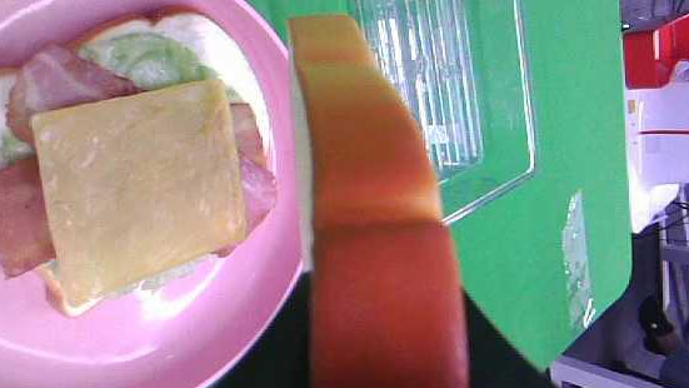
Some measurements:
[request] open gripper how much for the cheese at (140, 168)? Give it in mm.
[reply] Approximately 85mm.
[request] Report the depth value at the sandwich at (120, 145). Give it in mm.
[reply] Approximately 265mm.
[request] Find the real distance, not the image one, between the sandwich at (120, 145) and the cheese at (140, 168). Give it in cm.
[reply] Approximately 1.3cm.
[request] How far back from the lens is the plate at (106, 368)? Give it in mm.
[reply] Approximately 288mm.
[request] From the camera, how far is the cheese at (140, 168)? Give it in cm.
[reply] Approximately 27.1cm.
